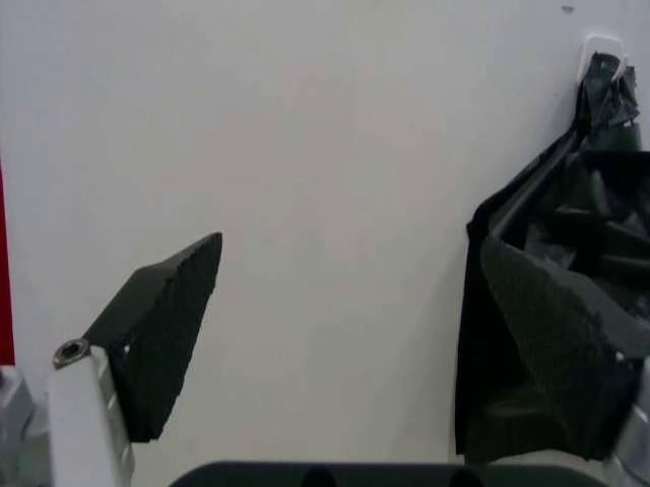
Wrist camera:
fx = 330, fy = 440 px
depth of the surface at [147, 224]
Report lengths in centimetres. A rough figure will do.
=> 43 centimetres
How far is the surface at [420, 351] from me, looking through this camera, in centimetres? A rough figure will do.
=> 47 centimetres
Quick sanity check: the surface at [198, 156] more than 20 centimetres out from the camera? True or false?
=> true
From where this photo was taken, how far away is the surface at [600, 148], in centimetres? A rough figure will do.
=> 40 centimetres
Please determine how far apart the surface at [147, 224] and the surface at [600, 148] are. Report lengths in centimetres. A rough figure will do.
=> 58 centimetres
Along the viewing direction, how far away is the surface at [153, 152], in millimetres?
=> 416 millimetres
